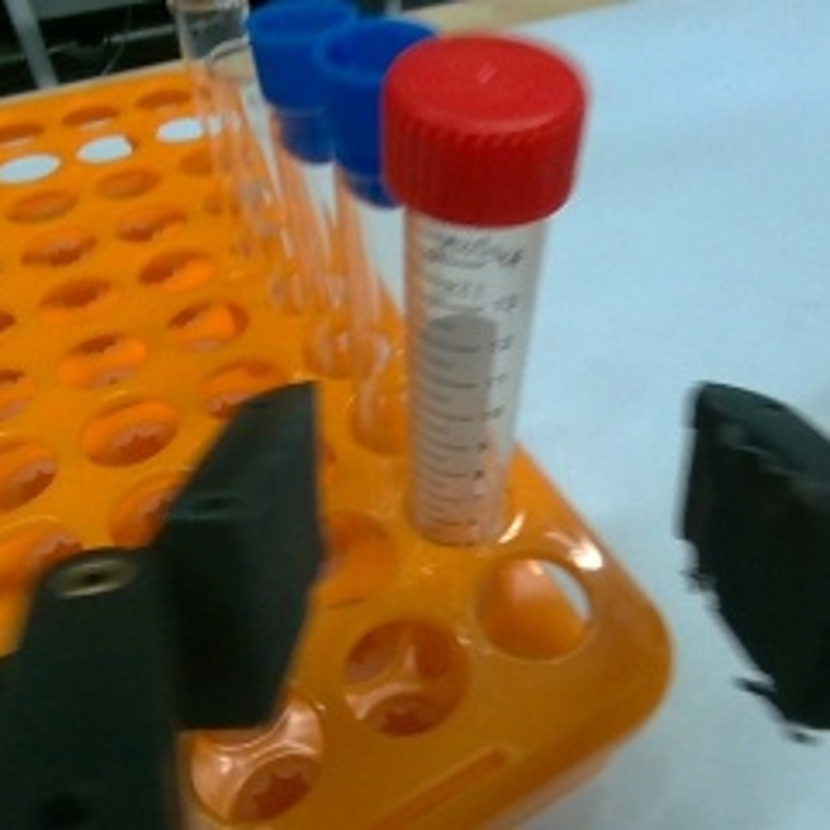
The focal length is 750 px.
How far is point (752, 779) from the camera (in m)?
0.144
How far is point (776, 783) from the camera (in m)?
0.144
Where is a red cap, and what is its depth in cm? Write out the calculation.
Pixel: (482, 95)
Edge pixels: (385, 129), (579, 129)
Span in the image = 579 − 385 = 194 px
Actual span ≈ 1.9 cm
Distance = focal length × actual span / span in the image = 750 × 1.9 / 194 = 7.3 cm
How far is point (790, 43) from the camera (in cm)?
39.5
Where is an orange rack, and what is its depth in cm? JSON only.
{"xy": [25, 330], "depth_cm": 16.1}
